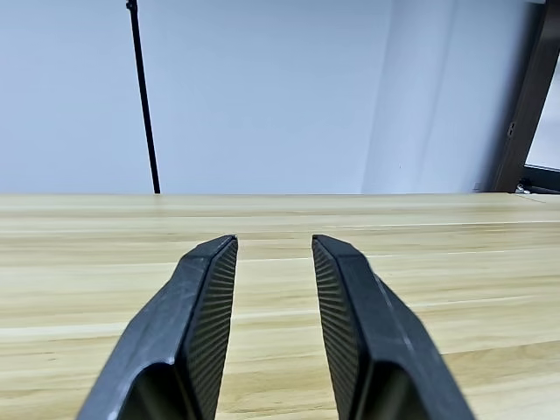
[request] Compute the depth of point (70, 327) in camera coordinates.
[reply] 27.1 cm
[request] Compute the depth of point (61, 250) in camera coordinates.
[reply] 42.4 cm
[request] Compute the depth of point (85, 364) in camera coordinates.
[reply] 23.1 cm
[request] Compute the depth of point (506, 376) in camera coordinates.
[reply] 22.9 cm
